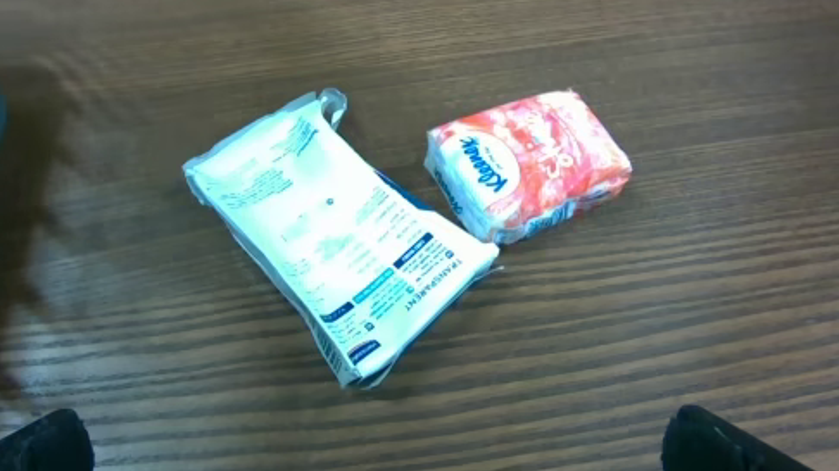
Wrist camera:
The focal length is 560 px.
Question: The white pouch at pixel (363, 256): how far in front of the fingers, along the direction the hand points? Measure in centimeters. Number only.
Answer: 11.8

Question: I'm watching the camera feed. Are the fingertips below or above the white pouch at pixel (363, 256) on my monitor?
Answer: below

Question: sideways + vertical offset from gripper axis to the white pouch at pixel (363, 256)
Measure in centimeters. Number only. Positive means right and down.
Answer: [-0.6, 2.6]

